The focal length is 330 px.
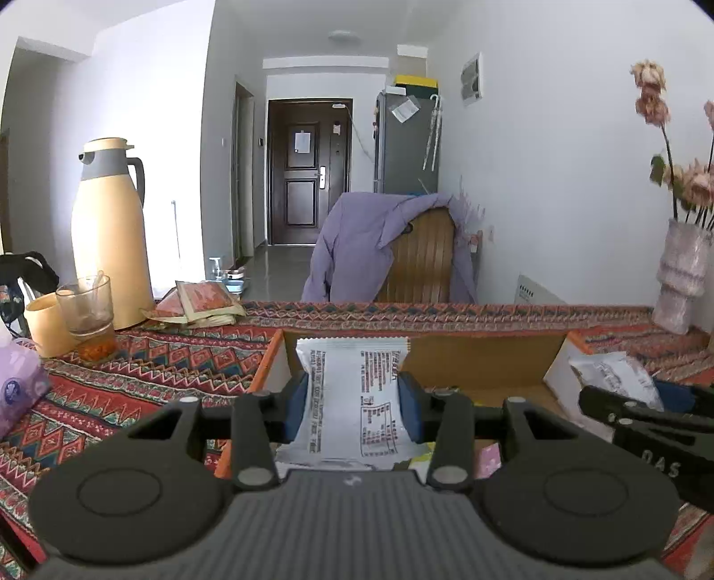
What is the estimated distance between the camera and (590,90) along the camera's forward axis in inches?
30.94

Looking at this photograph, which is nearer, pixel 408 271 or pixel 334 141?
pixel 408 271

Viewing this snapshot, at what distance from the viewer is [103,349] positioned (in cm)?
35.1

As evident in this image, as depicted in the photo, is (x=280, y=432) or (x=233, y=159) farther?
(x=233, y=159)

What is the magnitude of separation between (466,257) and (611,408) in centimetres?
106.3

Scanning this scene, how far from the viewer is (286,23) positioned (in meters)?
2.522

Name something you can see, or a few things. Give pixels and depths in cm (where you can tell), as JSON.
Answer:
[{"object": "white snack packet", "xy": [355, 402], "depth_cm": 12.8}, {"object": "glass cup", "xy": [87, 315]}, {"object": "open cardboard box", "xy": [487, 362], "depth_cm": 34.0}, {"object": "purple jacket", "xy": [384, 241], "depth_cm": 108.9}, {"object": "beige cup", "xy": [45, 328]}, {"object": "beige thermos", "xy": [112, 232], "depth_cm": 40.7}]

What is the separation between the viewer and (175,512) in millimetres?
42

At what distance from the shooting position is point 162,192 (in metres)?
2.297

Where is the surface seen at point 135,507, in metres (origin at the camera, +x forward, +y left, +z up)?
(0.041, 0.039, -0.037)

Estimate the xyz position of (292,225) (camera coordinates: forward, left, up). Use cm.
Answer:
(457.7, 87.4, 102.2)

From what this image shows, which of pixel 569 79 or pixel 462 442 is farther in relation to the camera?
pixel 569 79

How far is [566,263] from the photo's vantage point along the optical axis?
110.1cm

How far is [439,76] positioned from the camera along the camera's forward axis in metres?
2.517

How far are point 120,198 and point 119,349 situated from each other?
231 mm

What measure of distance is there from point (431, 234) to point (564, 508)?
111.7 centimetres

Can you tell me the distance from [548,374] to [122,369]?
0.525m

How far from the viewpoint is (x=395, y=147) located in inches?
107.98
